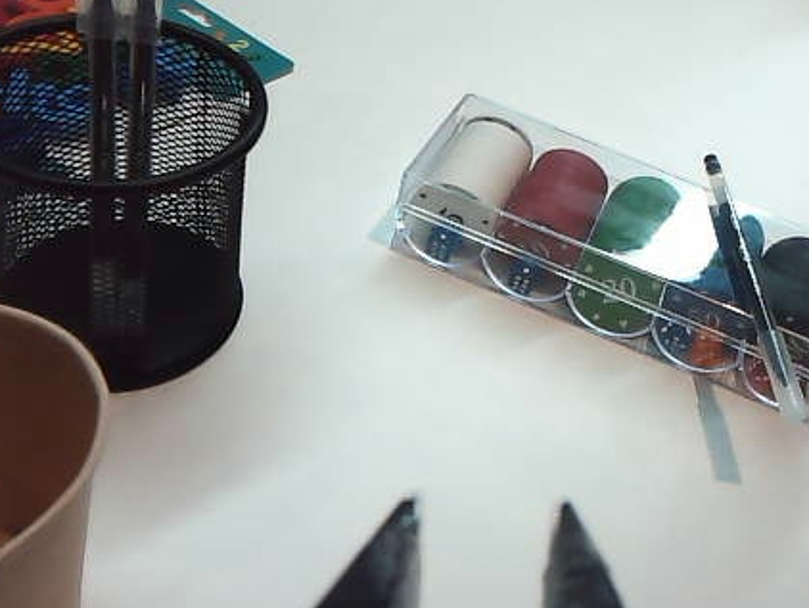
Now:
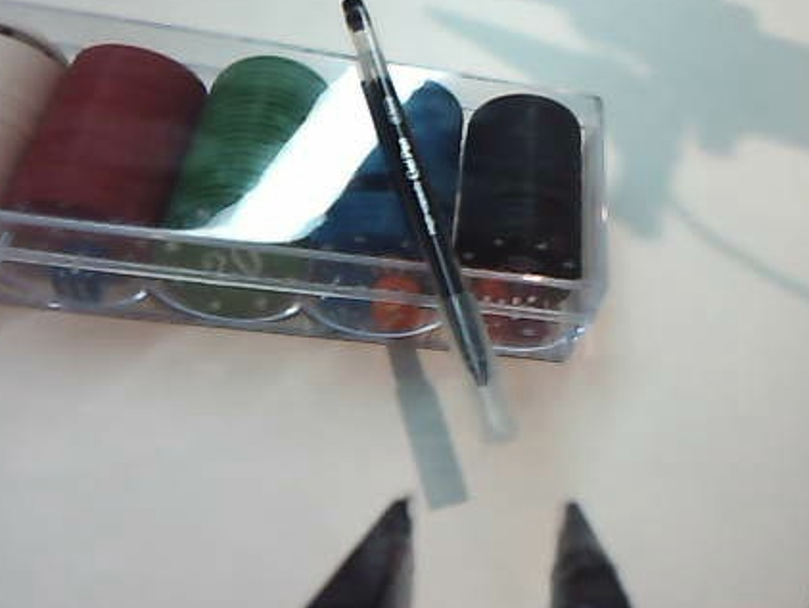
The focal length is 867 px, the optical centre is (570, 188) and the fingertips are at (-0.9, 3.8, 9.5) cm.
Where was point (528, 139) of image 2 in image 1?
out of view
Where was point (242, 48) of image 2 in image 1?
[643, 167]
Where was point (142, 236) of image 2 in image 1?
[583, 249]
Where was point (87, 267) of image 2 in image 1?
[540, 265]
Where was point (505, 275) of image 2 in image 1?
[797, 335]
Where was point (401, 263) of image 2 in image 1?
[730, 310]
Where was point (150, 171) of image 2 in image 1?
[587, 220]
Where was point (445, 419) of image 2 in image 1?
[729, 431]
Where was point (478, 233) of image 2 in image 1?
[776, 310]
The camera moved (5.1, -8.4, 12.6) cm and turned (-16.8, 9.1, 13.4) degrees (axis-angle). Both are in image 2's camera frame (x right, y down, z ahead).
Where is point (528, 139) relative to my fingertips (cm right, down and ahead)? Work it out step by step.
Match in image 1: out of view, so can't triangulate
Estimated depth ≈ 26.5 cm
Right of the camera = (x − centre x) × depth / focal length = (528 − 570) × 26.5 / 867 = -1.3 cm
Down from the camera = (y − centre y) × depth / focal length = (139 − 188) × 26.5 / 867 = -1.5 cm
From the fingertips = (right, down, depth) − fingertips = (-1.3, -1.5, 26.5) − (-0.9, 3.8, 9.5) = (-0.4, -5.3, 17.0) cm
Between the fingers? no
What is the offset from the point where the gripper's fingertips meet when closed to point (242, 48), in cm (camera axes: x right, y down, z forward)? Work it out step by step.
Match in image 1: (643, 167)
Lens distortion: small
Corrected for the turn = (643, 167) rotated by (16.8, -9.1, -13.4) degrees = (467, -96)
Disparity in x = 467 − 242 = 225 px
Pixels from centre = 467 − 570 = -103 px
Depth = (focal length × move right − pixels from centre × move ahead) / disparity = (867 × 5.1 − (-103) × 12.6) / 225 = (4421.7 − (-1297.8)) / 225 = 5719.5 / 225 = 25.4 cm
Right of the camera = (x − centre x) × depth / focal length = (242 − 570) × 25.4 / 867 = -9.6 cm
Down from the camera = (y − centre y) × depth / focal length = (48 − 188) × 25.4 / 867 = -4.1 cm
From the fingertips = (right, down, depth) − fingertips = (-9.6, -4.1, 25.4) − (-0.9, 3.8, 9.5) = (-8.7, -7.9, 15.9) cm
Between the fingers? no
